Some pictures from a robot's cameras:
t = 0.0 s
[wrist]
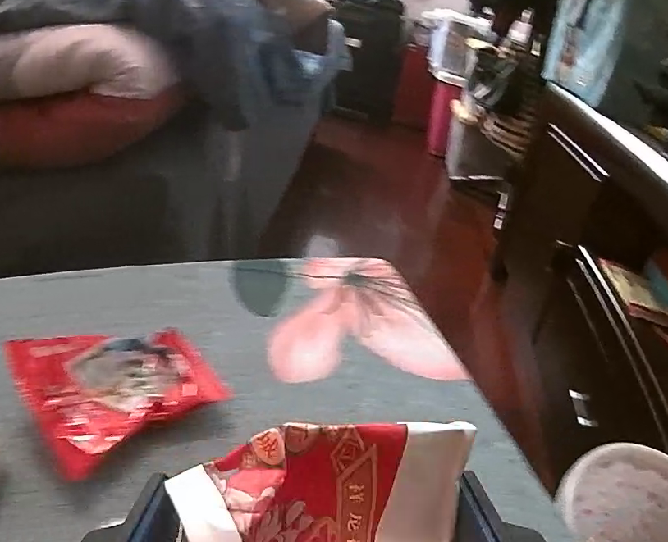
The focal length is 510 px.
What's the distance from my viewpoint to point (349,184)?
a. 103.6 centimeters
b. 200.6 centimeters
b
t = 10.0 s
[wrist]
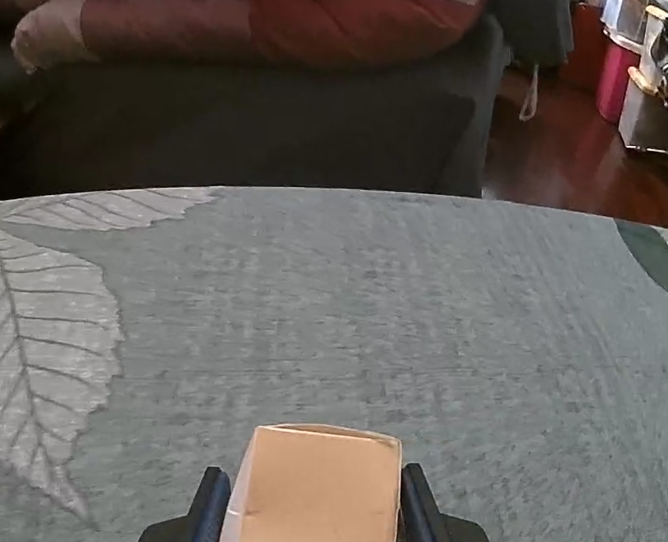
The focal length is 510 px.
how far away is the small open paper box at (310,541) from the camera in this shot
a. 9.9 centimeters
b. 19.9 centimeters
a
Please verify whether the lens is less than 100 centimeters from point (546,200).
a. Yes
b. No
b
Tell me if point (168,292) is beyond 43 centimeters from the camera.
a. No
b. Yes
a
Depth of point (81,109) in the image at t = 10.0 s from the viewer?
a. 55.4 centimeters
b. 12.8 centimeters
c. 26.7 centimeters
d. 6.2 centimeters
a
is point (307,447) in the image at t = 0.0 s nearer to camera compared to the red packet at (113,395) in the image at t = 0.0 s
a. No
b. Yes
b
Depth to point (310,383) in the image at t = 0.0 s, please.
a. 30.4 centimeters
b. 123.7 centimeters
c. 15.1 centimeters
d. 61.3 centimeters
a
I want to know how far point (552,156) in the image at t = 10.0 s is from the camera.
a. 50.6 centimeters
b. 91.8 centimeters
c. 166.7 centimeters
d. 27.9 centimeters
c
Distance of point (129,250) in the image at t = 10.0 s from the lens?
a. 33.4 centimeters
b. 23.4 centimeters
b
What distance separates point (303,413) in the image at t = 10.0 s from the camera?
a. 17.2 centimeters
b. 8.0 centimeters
a
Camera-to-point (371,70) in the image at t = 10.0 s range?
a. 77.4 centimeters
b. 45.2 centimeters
b
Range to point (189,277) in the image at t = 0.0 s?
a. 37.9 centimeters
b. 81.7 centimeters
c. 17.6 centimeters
a
